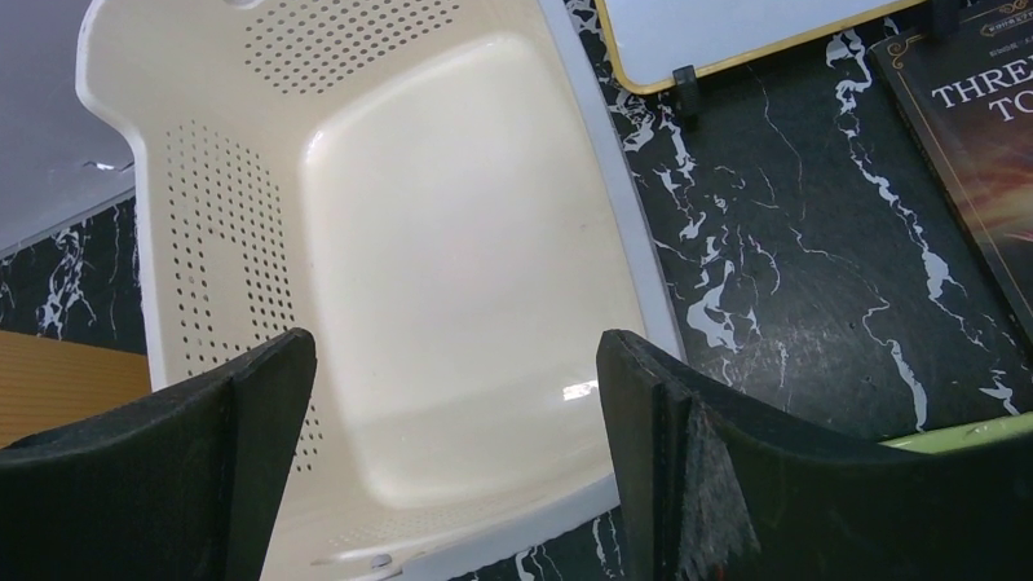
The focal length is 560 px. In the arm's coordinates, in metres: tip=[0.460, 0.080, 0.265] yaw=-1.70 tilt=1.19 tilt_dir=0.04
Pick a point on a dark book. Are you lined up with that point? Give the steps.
Dark book: at (958, 76)
Where the gripper would land, going straight down: (611, 396)
Gap right in the picture ≈ 0.220 m
Gap up in the picture ≈ 0.177 m
Picture right, in the arm's axes = (cos(yaw), sin(yaw)) = (cos(-1.70), sin(-1.70)) = (-0.129, -0.992)
Picture up, in the arm's axes = (-sin(yaw), cos(yaw)) = (0.992, -0.129)
Move = gap right × picture right + gap up × picture up = 0.220 × (-0.129, -0.992) + 0.177 × (0.992, -0.129) = (0.147, -0.241) m
Target = tip + move = (0.460, 0.080) + (0.147, -0.241) = (0.607, -0.161) m
Distance to move = √(0.147² + (-0.241)²) = 0.282 m
Lined up (within 0.02 m)? 0.282 ≥ 0.02, so no
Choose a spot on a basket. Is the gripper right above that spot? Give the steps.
Basket: at (387, 198)
Where the gripper would land, going straight down: (611, 396)
Gap right in the picture ≈ -0.170 m
Gap up in the picture ≈ 0.165 m
Picture right, in the arm's axes = (cos(yaw), sin(yaw)) = (cos(-1.70), sin(-1.70)) = (-0.129, -0.992)
Picture up, in the arm's axes = (-sin(yaw), cos(yaw)) = (0.992, -0.129)
Move = gap right × picture right + gap up × picture up = -0.170 × (-0.129, -0.992) + 0.165 × (0.992, -0.129) = (0.186, 0.147) m
Target = tip + move = (0.460, 0.080) + (0.186, 0.147) = (0.646, 0.227) m
Distance to move = √(0.186² + 0.147²) = 0.237 m
Lined up (within 0.02 m)? 0.237 ≥ 0.02, so no
